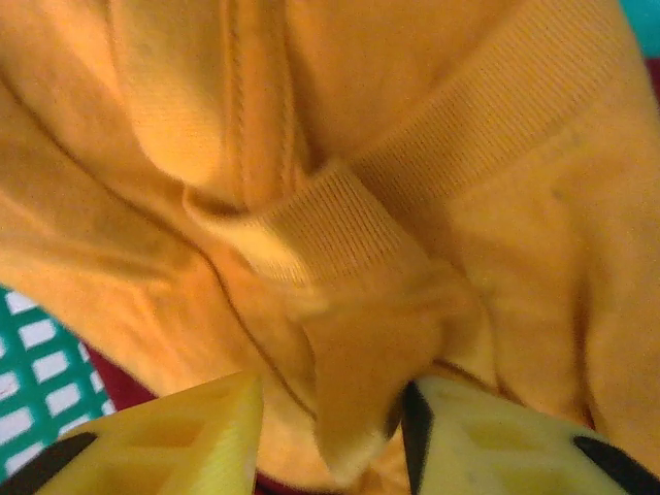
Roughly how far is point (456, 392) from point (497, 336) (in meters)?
0.023

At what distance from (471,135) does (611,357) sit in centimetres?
5.9

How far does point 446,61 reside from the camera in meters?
0.076

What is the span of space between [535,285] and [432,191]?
0.109ft

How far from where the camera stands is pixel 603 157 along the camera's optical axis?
0.077m

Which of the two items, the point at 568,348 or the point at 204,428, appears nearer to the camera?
the point at 204,428

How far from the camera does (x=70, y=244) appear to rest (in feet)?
0.274

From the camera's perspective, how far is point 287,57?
0.236ft

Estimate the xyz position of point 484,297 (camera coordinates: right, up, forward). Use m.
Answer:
(0.036, -0.011, 0.092)

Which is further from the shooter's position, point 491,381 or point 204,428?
point 491,381

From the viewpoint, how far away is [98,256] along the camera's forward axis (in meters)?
0.087

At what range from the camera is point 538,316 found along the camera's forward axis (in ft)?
0.305

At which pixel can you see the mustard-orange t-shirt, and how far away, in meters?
[361,155], 0.082 meters

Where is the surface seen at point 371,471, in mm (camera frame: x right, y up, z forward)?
(13, -67, 120)

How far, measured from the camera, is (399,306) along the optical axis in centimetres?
8.2

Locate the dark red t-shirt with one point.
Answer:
[122,380]

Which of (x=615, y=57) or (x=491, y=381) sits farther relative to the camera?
(x=491, y=381)

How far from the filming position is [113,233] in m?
0.085

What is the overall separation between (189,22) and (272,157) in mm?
25
